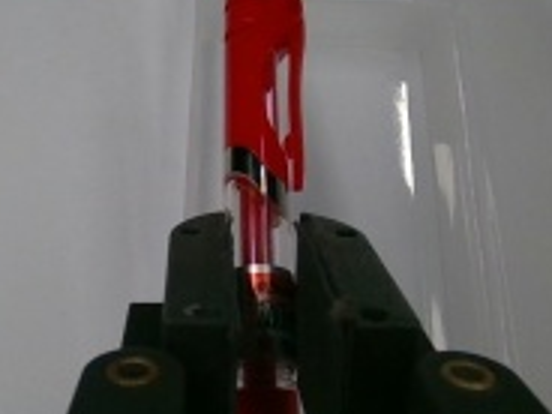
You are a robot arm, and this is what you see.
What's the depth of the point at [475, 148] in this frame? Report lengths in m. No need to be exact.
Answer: ~0.20m.
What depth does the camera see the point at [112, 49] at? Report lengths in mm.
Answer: ~194mm.
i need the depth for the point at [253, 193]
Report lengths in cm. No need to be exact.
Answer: ~10cm.
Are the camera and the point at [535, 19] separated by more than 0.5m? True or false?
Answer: False.
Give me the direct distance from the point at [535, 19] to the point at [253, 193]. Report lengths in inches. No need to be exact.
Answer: ~6in.
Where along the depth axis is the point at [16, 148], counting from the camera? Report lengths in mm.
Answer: ~177mm.
